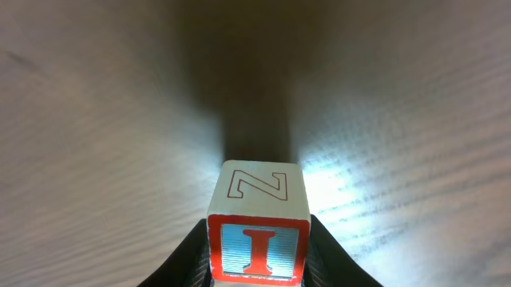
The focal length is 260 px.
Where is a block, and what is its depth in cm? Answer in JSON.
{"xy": [258, 211], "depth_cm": 7.3}
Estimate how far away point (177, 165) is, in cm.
11.8
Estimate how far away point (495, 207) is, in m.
0.115
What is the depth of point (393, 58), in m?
0.092
